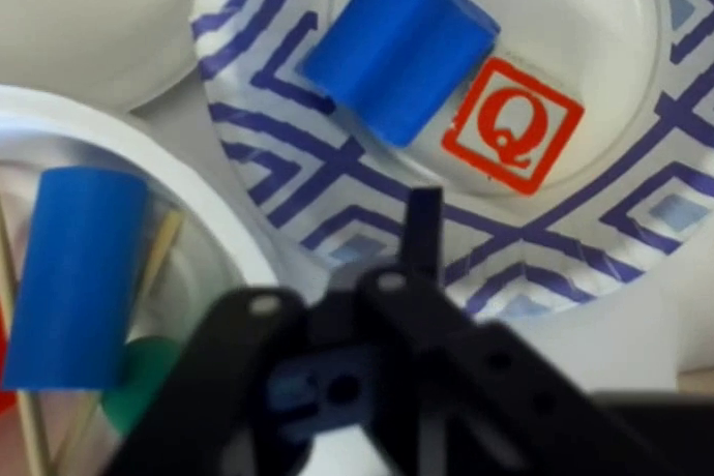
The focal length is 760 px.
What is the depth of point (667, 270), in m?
0.24
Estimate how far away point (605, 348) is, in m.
0.24
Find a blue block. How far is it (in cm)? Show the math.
Pixel: (404, 47)
Opposite edges: (347, 6), (452, 91)
Size in the image = √((452 - 347)² + (91 - 6)²) = 135 px
Real size ≈ 3.3 cm
Distance = focal length · real size / size in the image = 760 · 3.3 / 135 = 18.6 cm
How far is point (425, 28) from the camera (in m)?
0.18
